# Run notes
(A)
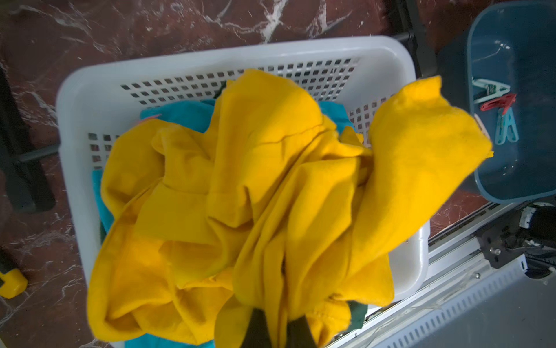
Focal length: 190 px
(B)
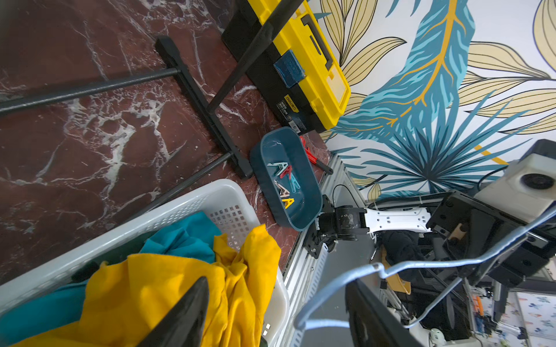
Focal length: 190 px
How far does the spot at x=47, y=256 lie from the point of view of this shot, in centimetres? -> 24cm
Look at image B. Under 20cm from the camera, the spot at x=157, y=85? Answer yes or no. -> no
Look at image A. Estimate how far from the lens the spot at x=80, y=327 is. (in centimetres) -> 29cm
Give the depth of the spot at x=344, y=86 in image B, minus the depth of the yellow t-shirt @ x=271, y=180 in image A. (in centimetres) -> 47cm
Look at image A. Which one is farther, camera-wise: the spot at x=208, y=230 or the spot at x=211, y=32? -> the spot at x=211, y=32
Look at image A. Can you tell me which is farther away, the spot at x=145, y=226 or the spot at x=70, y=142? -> the spot at x=70, y=142
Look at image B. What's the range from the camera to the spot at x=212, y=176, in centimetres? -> 42cm
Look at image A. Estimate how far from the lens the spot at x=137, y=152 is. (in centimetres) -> 18cm
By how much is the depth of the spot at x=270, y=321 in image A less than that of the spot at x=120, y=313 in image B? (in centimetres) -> 13cm
